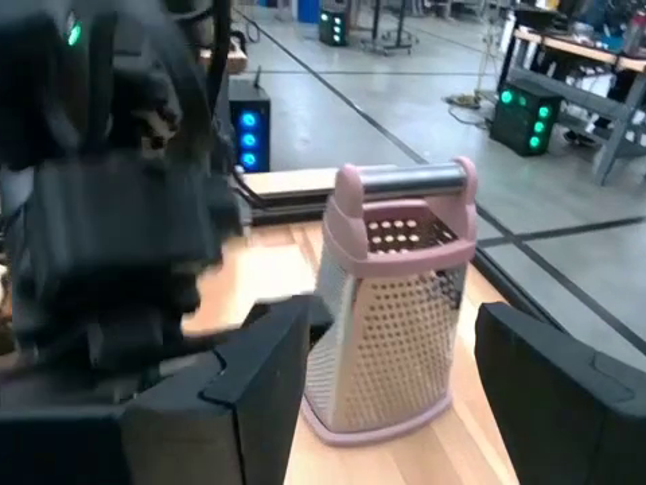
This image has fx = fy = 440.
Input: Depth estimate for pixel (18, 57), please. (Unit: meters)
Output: approx. 0.143 m
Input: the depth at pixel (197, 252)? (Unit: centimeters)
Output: approx. 14.7 cm
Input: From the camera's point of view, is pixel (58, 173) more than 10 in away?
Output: nope
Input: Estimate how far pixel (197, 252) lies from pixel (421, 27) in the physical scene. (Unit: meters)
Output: approx. 7.464 m
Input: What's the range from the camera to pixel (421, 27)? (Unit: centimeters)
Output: approx. 663.2 cm
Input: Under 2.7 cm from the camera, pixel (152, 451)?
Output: nope
